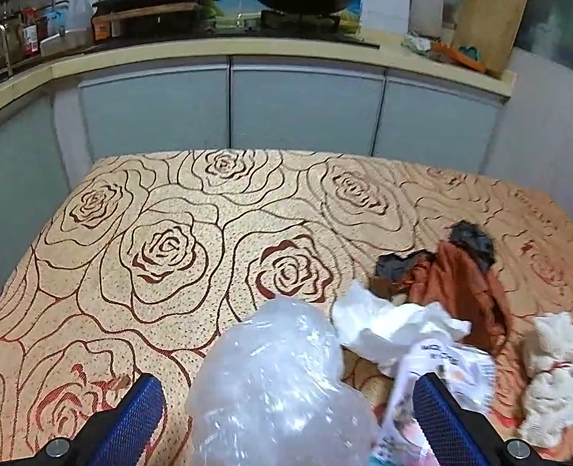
pixel x=6, y=214/pixel x=287, y=406 closer to camera - Pixel x=287, y=406.
farther target (pixel x=430, y=367, pixel x=368, y=225) - Pixel x=368, y=225.
pixel x=388, y=459 depth value - 11.5 centimetres.
depth to pixel x=25, y=437 - 12.1 centimetres.
pixel x=348, y=396 camera distance - 10.2 centimetres.
